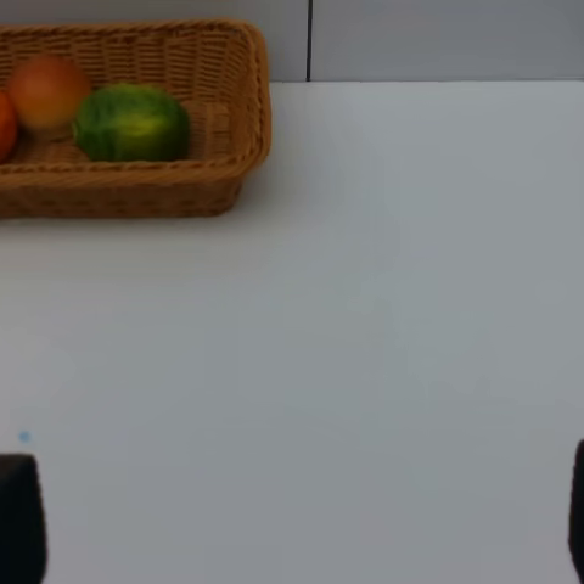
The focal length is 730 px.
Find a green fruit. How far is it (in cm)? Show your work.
Position in the image: (127, 122)
Endpoints: (74, 122), (189, 122)
Size in the image = 189 - 74 = 115 px
Real size ~ 8.3 cm
Depth = focal length * real size / size in the image = 730 * 8.3 / 115 = 52.7 cm
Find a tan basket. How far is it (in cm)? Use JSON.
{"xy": [211, 63], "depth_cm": 63.2}
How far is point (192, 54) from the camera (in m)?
0.628
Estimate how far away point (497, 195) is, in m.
0.569
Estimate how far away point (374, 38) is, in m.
0.647
